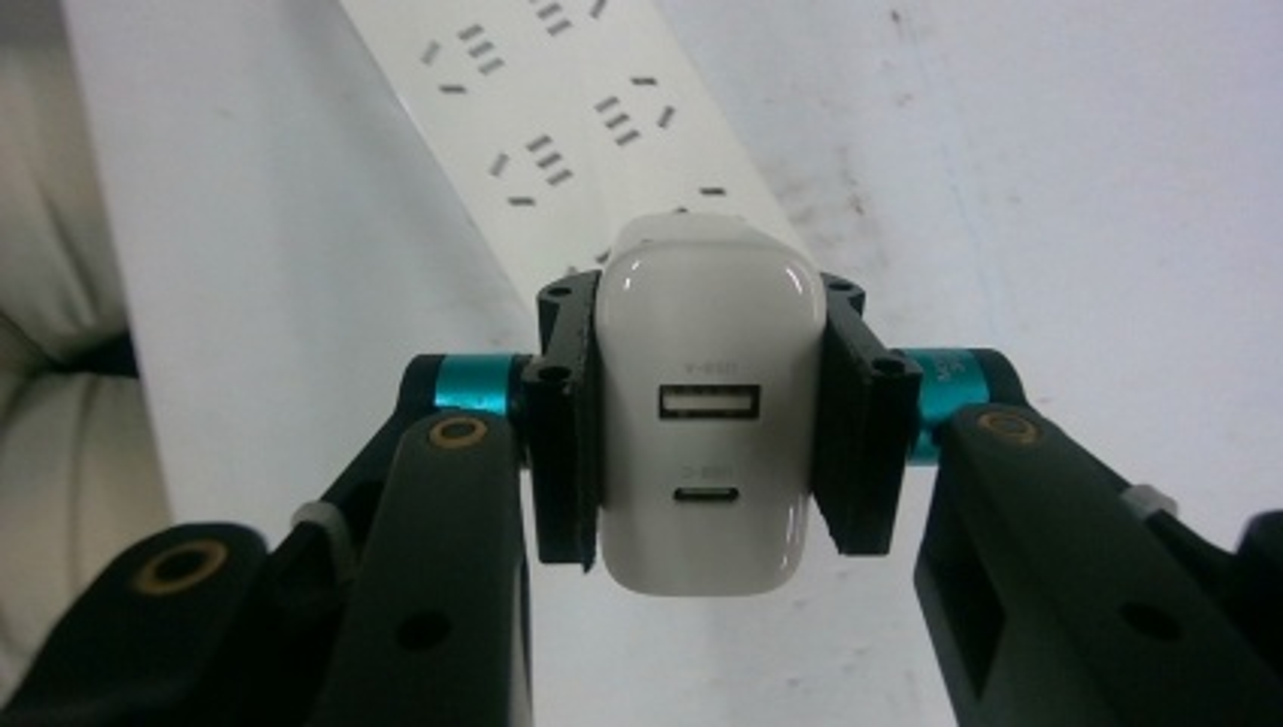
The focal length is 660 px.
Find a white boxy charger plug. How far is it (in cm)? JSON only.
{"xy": [709, 295], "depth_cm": 8.9}
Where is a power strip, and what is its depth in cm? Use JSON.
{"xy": [576, 131], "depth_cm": 20.9}
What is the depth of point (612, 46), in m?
0.211
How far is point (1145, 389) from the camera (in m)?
0.248
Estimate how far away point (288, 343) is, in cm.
23.0
